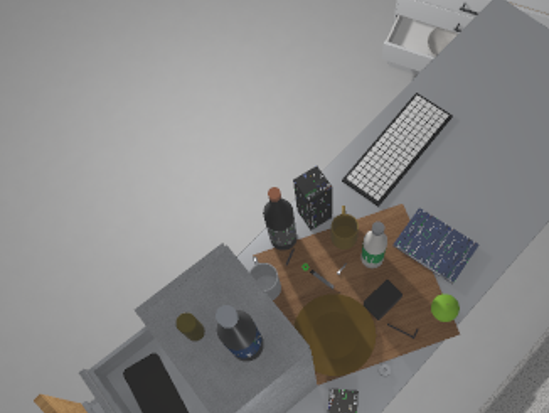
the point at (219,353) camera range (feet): 3.5
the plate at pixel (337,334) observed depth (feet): 5.2
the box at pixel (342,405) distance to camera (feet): 4.9
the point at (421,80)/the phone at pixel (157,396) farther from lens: point at (421,80)
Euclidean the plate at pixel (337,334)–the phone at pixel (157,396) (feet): 2.0
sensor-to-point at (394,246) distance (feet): 5.5
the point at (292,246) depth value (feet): 5.6
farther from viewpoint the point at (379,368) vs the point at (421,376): point at (421,376)
